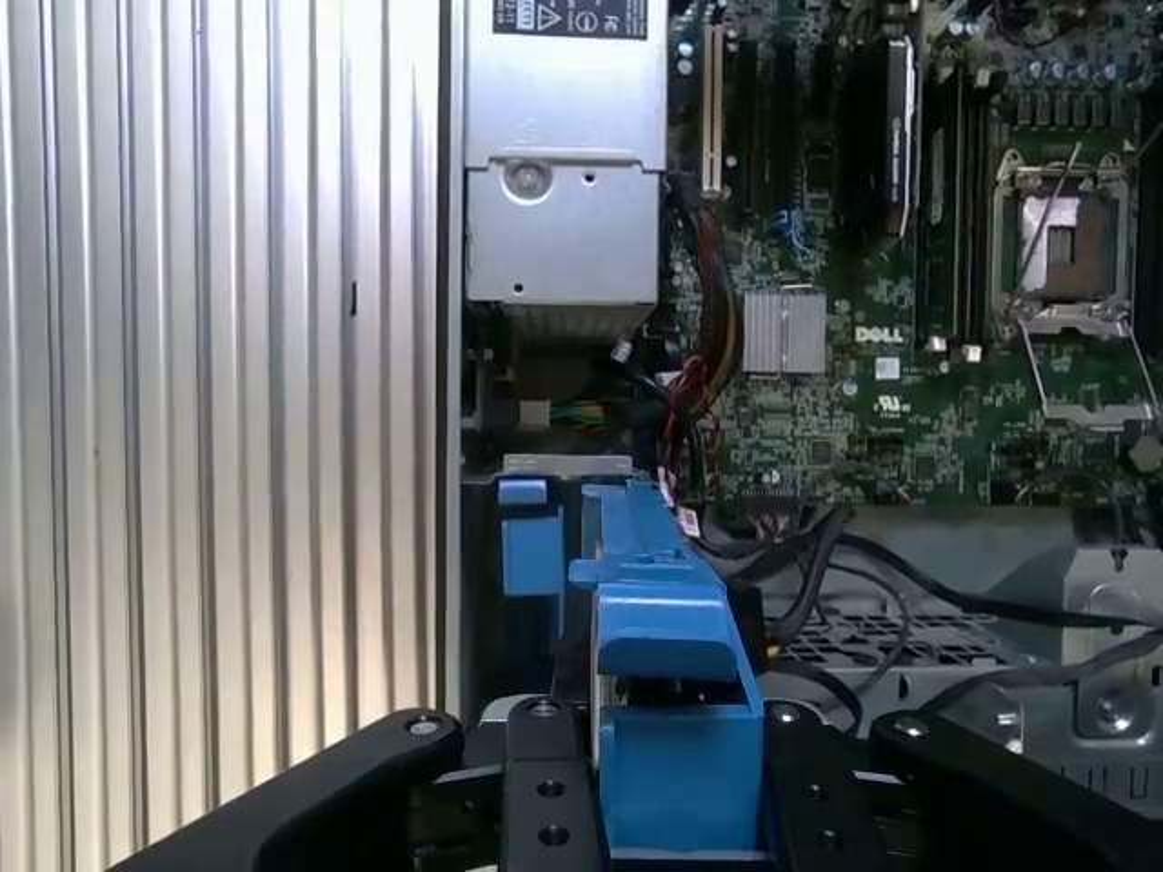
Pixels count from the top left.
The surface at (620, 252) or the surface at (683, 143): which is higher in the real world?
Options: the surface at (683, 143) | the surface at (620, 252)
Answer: the surface at (620, 252)
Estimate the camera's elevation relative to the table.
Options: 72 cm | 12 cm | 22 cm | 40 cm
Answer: 40 cm
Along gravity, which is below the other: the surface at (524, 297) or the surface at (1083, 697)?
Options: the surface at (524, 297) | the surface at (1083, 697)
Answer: the surface at (1083, 697)
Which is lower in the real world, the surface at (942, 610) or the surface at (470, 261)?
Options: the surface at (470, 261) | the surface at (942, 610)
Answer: the surface at (942, 610)
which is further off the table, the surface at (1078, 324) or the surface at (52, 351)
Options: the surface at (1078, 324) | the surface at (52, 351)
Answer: the surface at (1078, 324)
